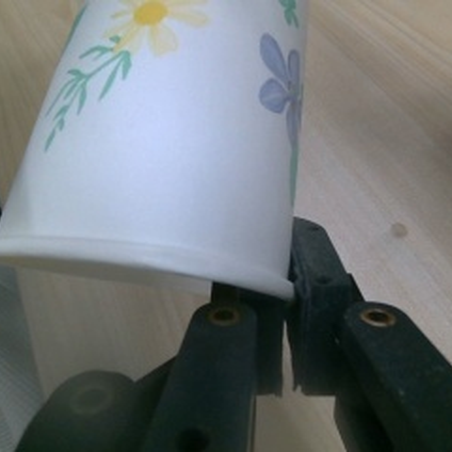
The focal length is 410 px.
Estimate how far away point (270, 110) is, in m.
0.082
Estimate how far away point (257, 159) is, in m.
0.078
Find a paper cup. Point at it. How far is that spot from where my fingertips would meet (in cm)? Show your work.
Where the fingertips would meet: pixel (274, 249), depth ~ 11.2 cm
Paper cup: pixel (149, 202), depth ~ 6.7 cm
Ahead = object depth - fingertip depth = 6.7 - 11.2 = -4.5 cm
Right of the fingertips ~ -2.4 cm
Down from the fingertips ~ -1.0 cm
Straight-line distance = sqrt(ahead**2 + right**2 + down**2) = sqrt((-4.5)**2 + (-2.4)**2 + (-1.0)**2) = 5.2 cm
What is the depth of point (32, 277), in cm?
18.2
